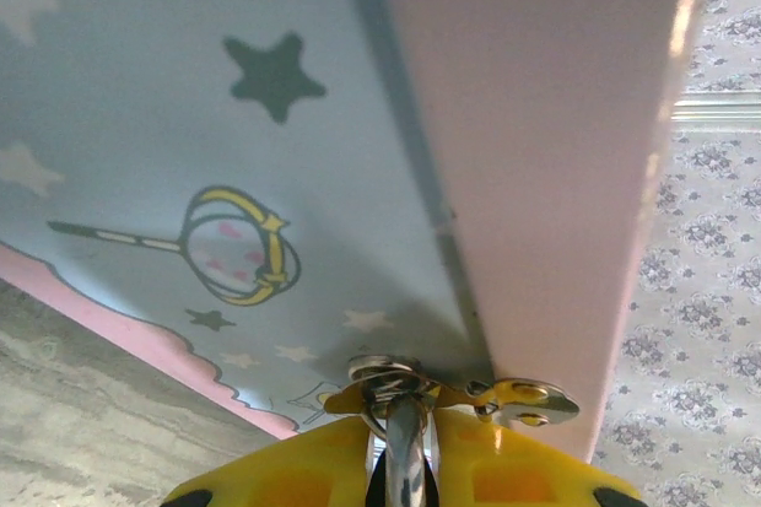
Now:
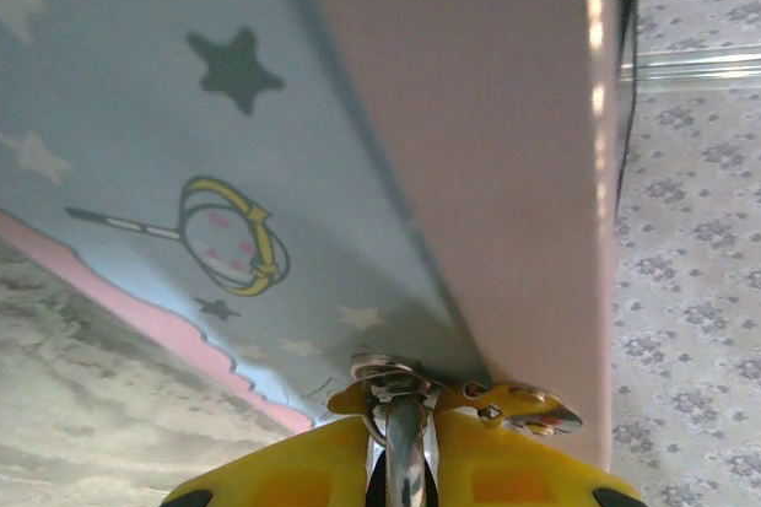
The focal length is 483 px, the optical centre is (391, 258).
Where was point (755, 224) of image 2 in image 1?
[744, 225]
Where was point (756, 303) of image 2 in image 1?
[749, 302]
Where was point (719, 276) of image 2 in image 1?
[712, 277]
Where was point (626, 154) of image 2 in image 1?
hidden
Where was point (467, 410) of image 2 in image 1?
moved
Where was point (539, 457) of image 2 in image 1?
on the gripper
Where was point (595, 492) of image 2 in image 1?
on the gripper
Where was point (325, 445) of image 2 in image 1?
on the gripper
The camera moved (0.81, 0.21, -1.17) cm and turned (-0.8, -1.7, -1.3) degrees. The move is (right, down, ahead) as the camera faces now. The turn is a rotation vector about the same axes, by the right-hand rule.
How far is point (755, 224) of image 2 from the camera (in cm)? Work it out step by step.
Match in image 1: (744, 225)
Lens distortion: small
Corrected for the turn = (744, 225) rotated by (0.8, 1.7, 1.3) degrees = (768, 226)
Shift in x = 768 − 755 = 13 px
Pixels from centre = 768 − 391 = 377 px
Depth = (focal length × move right − pixels from centre × move ahead) ÷ shift = (483 × 0.81 − 377 × (-1.17)) ÷ 13 = (391.23 − (-441.09)) ÷ 13 = 832.32 ÷ 13 = 64.0 cm
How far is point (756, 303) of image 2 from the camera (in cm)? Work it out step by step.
Match in image 1: (749, 302)
Lens distortion: small
Corrected for the turn = (749, 302) rotated by (0.8, 1.7, 1.3) degrees = (770, 305)
Shift in x = 770 − 756 = 14 px
Pixels from centre = 770 − 391 = 379 px
Depth = (focal length × move right − pixels from centre × move ahead) ÷ shift = (483 × 0.81 − 379 × (-1.17)) ÷ 14 = (391.23 − (-443.43)) ÷ 14 = 834.66 ÷ 14 = 59.6 cm
